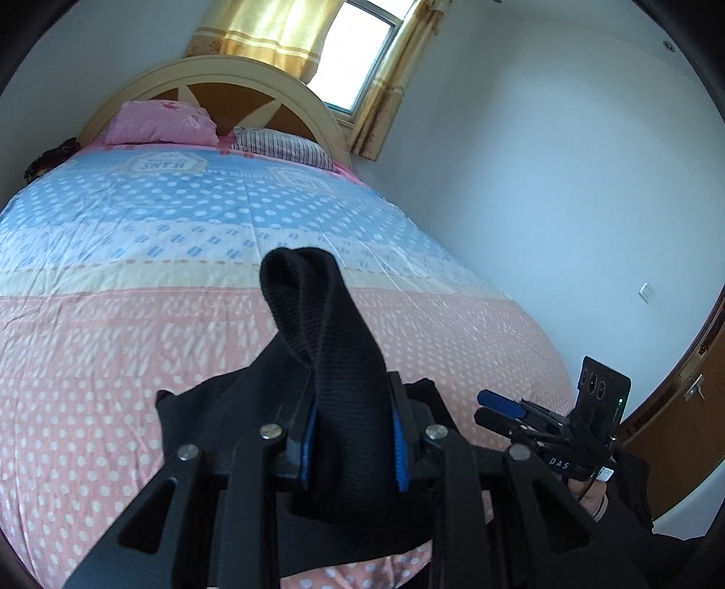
Along the viewing direction, how far away is pixel (453, 123) in centimetres?
Around 169 cm.
How far is pixel (142, 220) from me, looking through this camera in centimetres?
Approximately 42 cm.
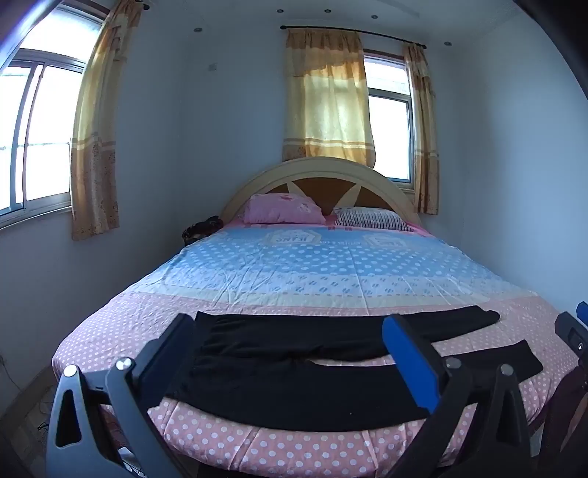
Along the viewing direction, how far away is pixel (278, 186) in centimetres?
Around 193 cm.
How far is pixel (282, 74) from me, looking through this camera in centimetres?
Approximately 165 cm.
